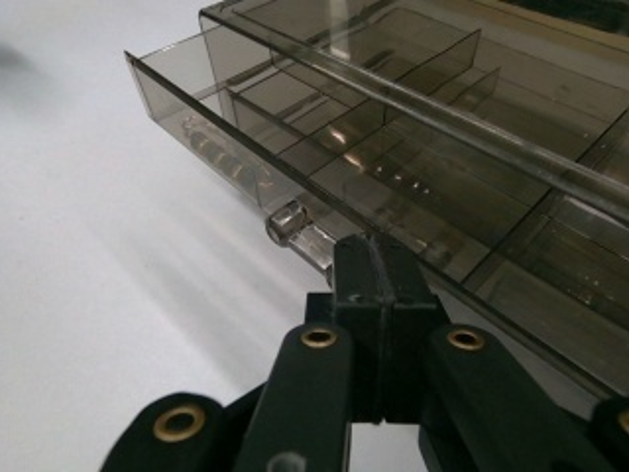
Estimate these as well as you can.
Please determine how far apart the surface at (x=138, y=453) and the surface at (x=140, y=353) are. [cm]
15.8 cm.
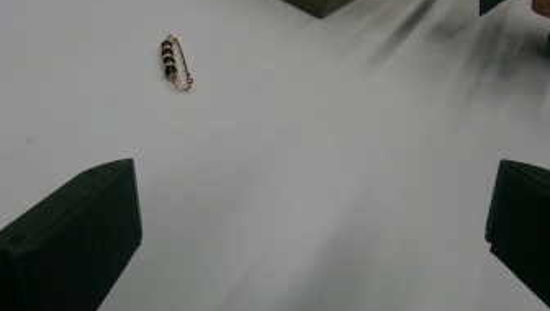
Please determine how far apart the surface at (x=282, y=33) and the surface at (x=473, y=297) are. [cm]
21.0 cm.
